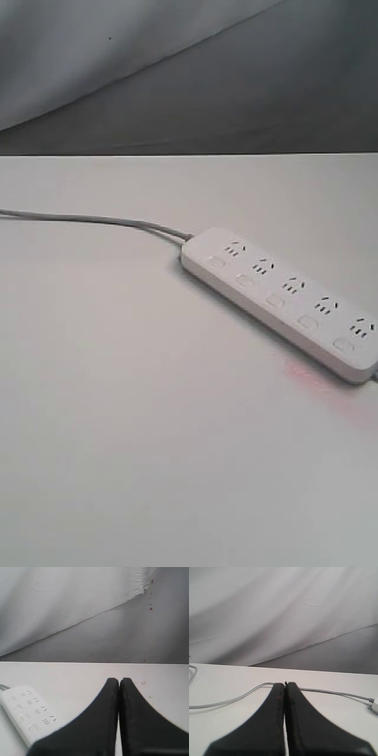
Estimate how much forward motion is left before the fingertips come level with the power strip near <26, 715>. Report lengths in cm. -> 25.3
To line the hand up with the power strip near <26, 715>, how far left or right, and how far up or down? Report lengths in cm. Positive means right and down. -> (-17.9, 20.9)
